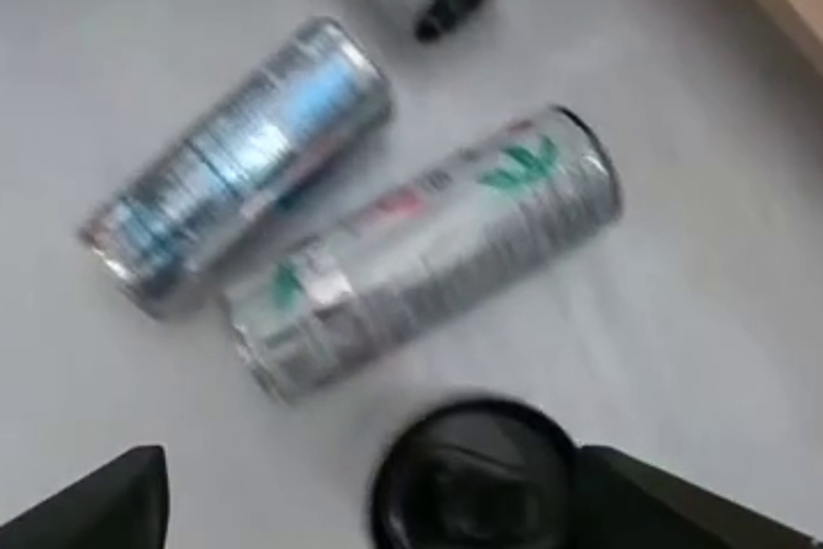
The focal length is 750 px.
How long do you think the silver can at pixel (470, 226) is in inches? Roughly is fine. Answer in JSON.
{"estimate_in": 6}

The silver can at pixel (470, 226) width in inches? Roughly is fine. Answer in JSON.
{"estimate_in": 2}

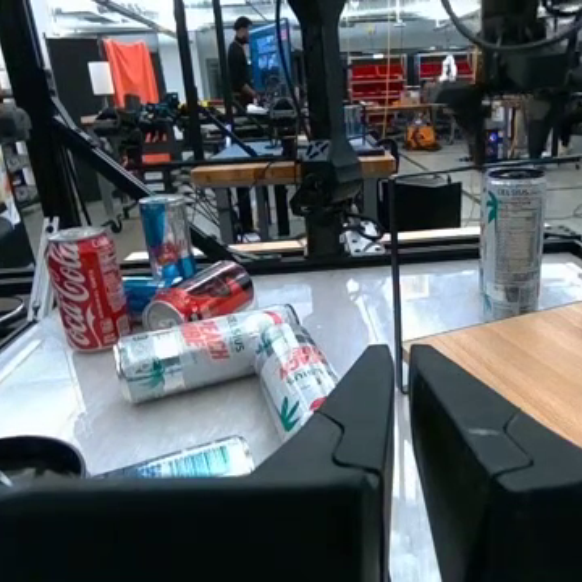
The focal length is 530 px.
How long do you think the can at pixel (84, 274) is in inches? Roughly is fine. Answer in JSON.
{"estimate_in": 5}

